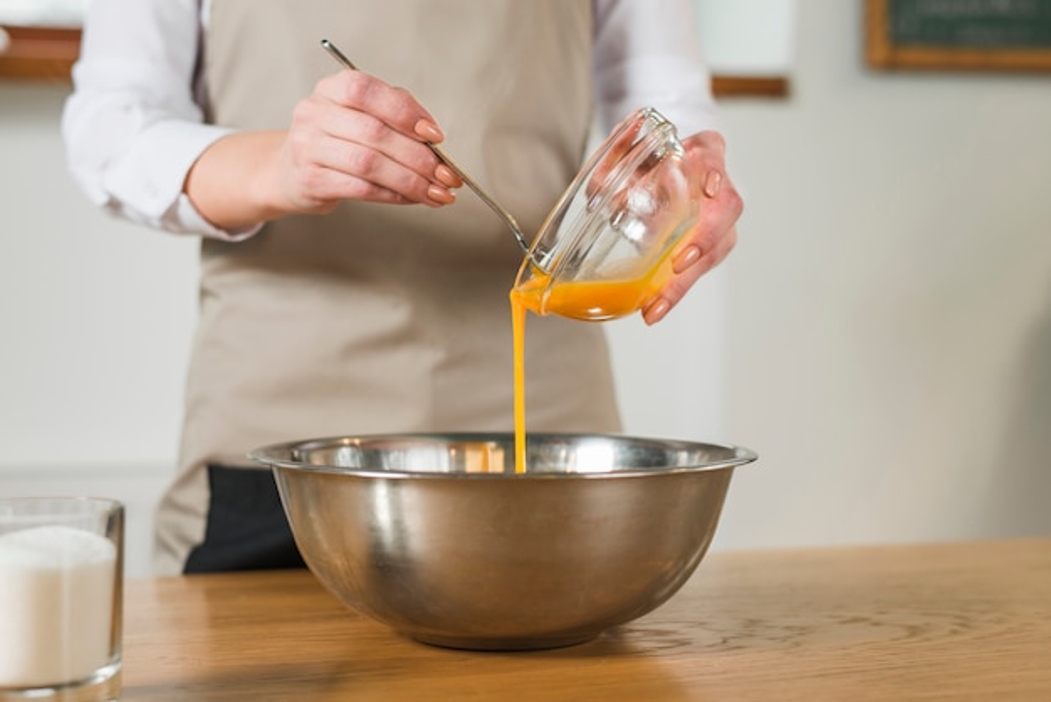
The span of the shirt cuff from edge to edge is 99 mm.
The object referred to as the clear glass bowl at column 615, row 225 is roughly 118 mm long.
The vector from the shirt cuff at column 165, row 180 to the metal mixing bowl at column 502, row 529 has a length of 515 mm.
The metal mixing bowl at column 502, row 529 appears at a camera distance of 950 mm.
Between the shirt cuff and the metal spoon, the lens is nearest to the metal spoon.
